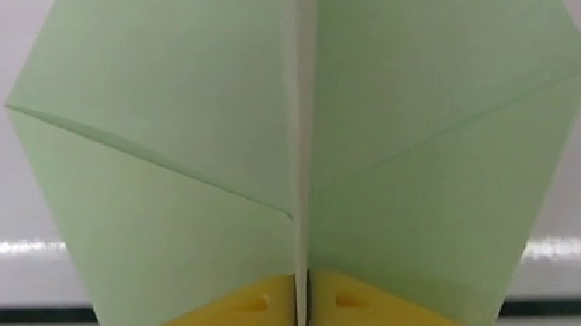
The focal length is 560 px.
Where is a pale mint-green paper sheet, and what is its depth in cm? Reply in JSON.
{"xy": [308, 18], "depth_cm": 10.9}
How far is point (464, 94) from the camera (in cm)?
10.6
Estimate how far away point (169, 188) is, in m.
0.107
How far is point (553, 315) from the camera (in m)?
0.103
